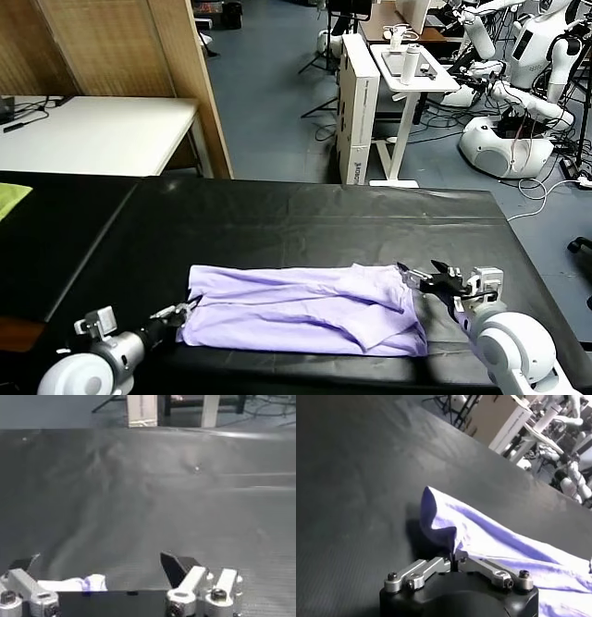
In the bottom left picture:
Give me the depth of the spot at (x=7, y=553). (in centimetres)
Looks like 33.1 centimetres.
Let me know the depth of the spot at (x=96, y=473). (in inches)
Around 17.4 inches.
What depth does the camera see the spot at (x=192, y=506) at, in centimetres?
About 39.5 centimetres from the camera.
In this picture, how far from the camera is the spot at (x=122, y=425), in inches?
Around 87.8 inches.
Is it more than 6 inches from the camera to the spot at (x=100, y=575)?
Yes.
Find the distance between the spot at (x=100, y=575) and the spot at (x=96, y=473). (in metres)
It comes to 0.178 metres.
